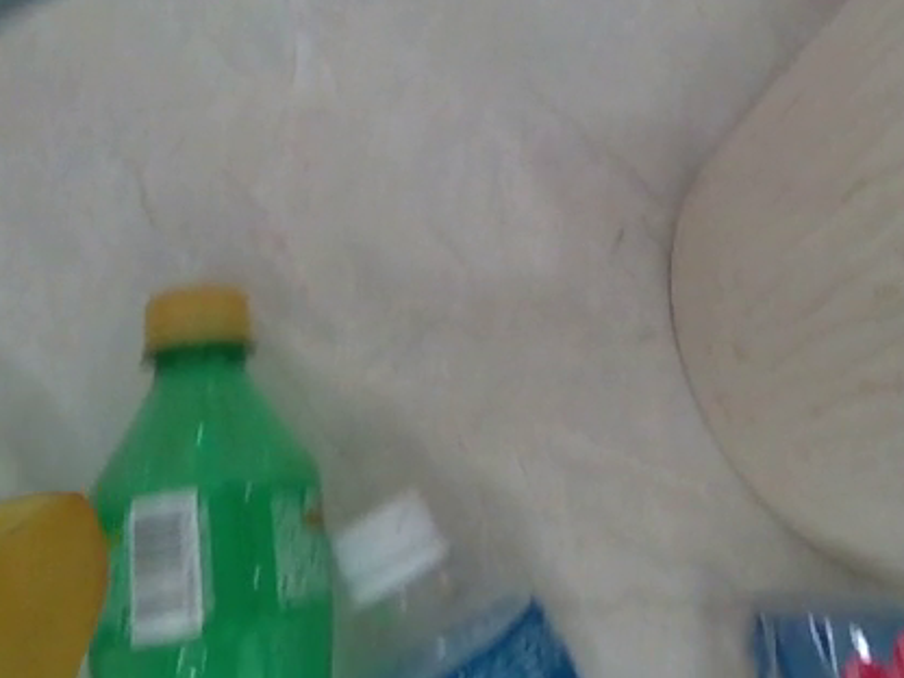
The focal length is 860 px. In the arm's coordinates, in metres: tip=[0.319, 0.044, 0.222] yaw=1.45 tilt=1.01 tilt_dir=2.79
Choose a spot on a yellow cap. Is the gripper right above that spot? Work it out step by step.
Yellow cap: pixel (207, 311)
Where the gripper would land: (326, 627)
Gap right in the image ≈ -0.042 m
Gap up in the image ≈ 0.084 m
Image right, in the arm's axes = (cos(yaw), sin(yaw)) = (cos(1.45), sin(1.45)) = (0.121, 0.993)
Image up, in the arm's axes = (-sin(yaw), cos(yaw)) = (-0.993, 0.121)
Move = gap right × image right + gap up × image up = -0.042 × (0.121, 0.993) + 0.084 × (-0.993, 0.121) = (-0.088, -0.032) m
Goal = tip + move = (0.319, 0.044) + (-0.088, -0.032) = (0.231, 0.012) m
Length of the move = √((-0.088)² + (-0.032)²) = 0.094 m
Lined up (within 0.02 m)? 0.094 ≥ 0.02, so no
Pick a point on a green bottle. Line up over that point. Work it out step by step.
Green bottle: pixel (211, 646)
Where the gripper would land: (326, 627)
Gap right in the image ≈ -0.028 m
Gap up in the image ≈ -0.004 m
Image right, in the arm's axes = (cos(yaw), sin(yaw)) = (cos(1.45), sin(1.45)) = (0.121, 0.993)
Image up, in the arm's axes = (-sin(yaw), cos(yaw)) = (-0.993, 0.121)
Move = gap right × image right + gap up × image up = -0.028 × (0.121, 0.993) + (-0.004) × (-0.993, 0.121) = (0.001, -0.028) m
Goal = tip + move = (0.319, 0.044) + (0.001, -0.028) = (0.320, 0.016) m
Length of the move = √(0.001² + (-0.028)²) = 0.028 m
Lined up before moving (within 0.02 m)? 0.028 ≥ 0.02, so no
